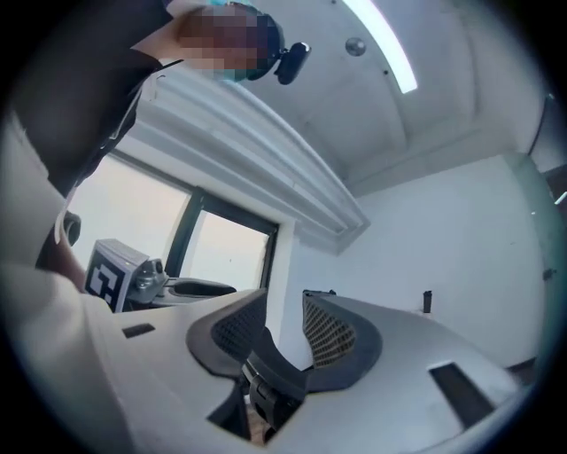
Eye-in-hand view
Input: Which is nearer to us in this shot, point 210,241 or point 364,194? Use a full sentence.
Output: Measured from the camera, the closer of point 210,241 and point 364,194 is point 210,241.
Input: Which of these is closer to the viewer: point 237,114 or point 269,219? Use a full sentence.
Output: When point 237,114 and point 269,219 are compared by distance to the camera, the closer is point 237,114.
Input: Point 269,219 from point 364,194, distance? Tell me briefly.
Output: Point 269,219 and point 364,194 sit about 1.68 metres from each other.
Input: If you stretched a string from point 237,114 straight to point 317,211, how long would it be? Tell me briefly.
Output: The Euclidean distance from point 237,114 to point 317,211 measures 1.29 metres.
Input: Answer this for the image: point 228,158 closer to the camera than point 306,210? True or false?
Output: true
Input: Does the gap between the lens and point 317,211 exceed 0.86 metres? True or false?
Output: true
Input: Between point 210,241 and point 228,158, what's the distance? Use a full sentence.
Output: The actual distance between point 210,241 and point 228,158 is close to 0.76 metres.
